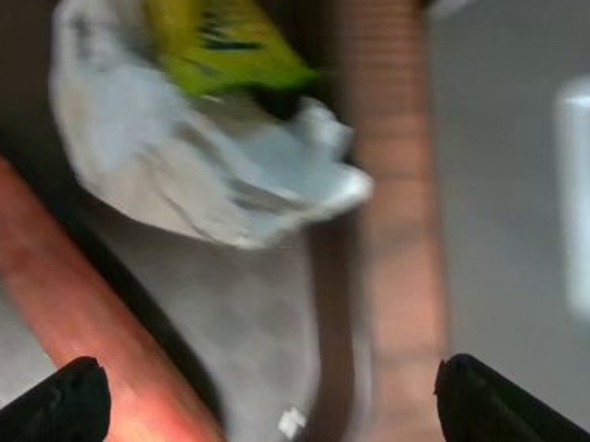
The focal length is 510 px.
**Question:** Find the distance between the orange carrot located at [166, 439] and the camera. In centimeters, please. Roughly is fine. Answer in JSON.
**Answer:** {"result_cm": 13}

**Question:** What is the two-direction offset between the gripper axis and the orange carrot, in centimeters? Roughly is fine. Answer in JSON. Use signs: + is left and up.
**Answer:** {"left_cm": 3, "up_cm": -4}

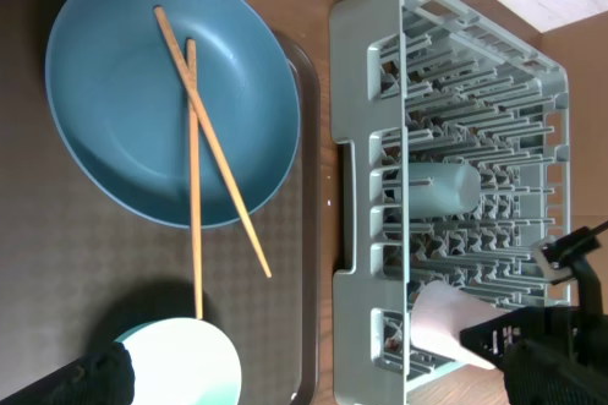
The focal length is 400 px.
**Question:** Find the distance between the blue plate located at [115, 91] and the camera. In centimeters, please. Roughly is fine. Answer in JSON.
**Answer:** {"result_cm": 31}

**Question:** What is the two-direction offset between the gripper axis and the blue plate located at [115, 91], in centimeters? Roughly is fine. Answer in JSON. Count left and up as positive.
**Answer:** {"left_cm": 16, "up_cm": 3}

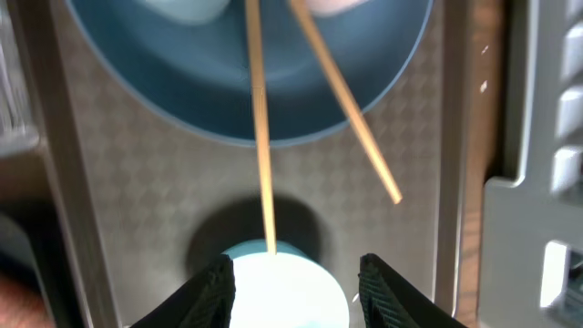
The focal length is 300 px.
**Question:** Find the distance between the blue plate located at [180, 63] and the camera. In centimeters, please. Roughly is fine. Answer in JSON.
**Answer:** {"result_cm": 19}

**Question:** What is the two-direction offset between the gripper axis and the blue plate located at [180, 63], in centimeters? Roughly is fine. Answer in JSON. Use signs: + is left and up.
**Answer:** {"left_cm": 7, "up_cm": 5}

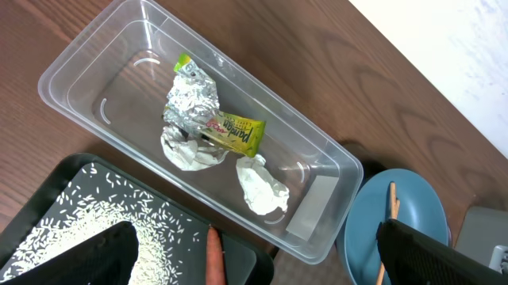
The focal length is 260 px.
**Question:** Find the distance between the blue plate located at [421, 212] and the camera. In centimeters, please. Roughly is fine. Answer in JSON.
**Answer:** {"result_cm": 43}

